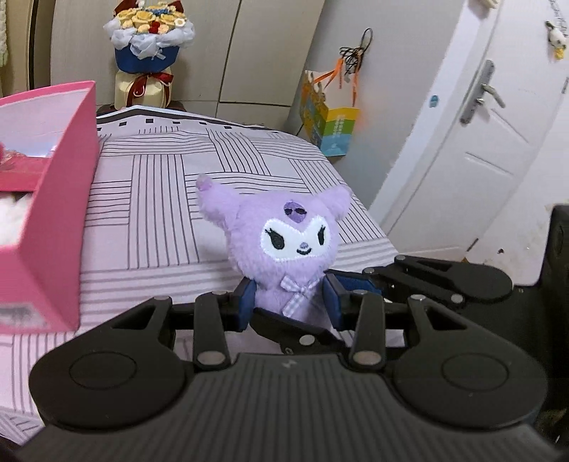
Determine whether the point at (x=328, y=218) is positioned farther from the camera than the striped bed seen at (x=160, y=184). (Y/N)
N
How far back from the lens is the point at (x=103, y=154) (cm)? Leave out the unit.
32
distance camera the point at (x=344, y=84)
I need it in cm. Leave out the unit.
77
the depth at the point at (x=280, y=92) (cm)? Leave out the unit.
110
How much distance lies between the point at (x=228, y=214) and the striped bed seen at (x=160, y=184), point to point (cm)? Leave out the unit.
21
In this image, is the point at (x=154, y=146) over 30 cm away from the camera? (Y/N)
Y
